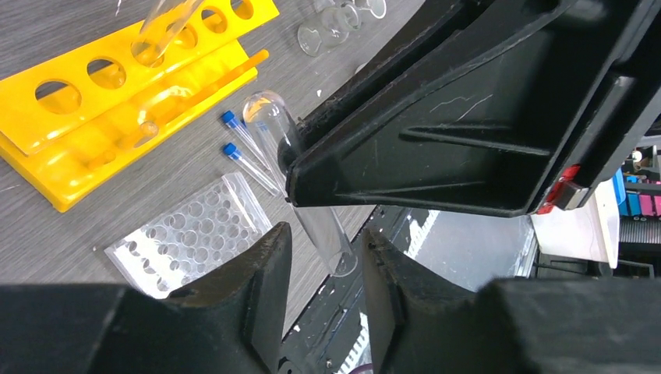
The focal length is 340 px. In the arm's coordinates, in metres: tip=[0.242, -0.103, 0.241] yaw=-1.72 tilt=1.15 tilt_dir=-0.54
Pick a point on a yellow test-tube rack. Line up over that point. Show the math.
Yellow test-tube rack: pixel (95, 105)
Spot straight below the gripper: (171, 231)
Error right in the image ~ -0.078 m
Error up in the image ~ 0.078 m
Image right, in the arm's axes = (cos(yaw), sin(yaw)) = (cos(-1.72), sin(-1.72)) = (-0.149, -0.989)
Image up, in the arm's axes = (-sin(yaw), cos(yaw)) = (0.989, -0.149)
Move = error right * image right + error up * image up = -0.078 * (-0.149, -0.989) + 0.078 * (0.989, -0.149) = (0.089, 0.066) m
Goal = tip + move = (0.242, -0.103) + (0.089, 0.066) = (0.331, -0.037) m
Distance to move = sqrt(0.089**2 + 0.066**2) = 0.111 m
Lined up to begin with (within 0.02 m)? 0.111 >= 0.02, so no
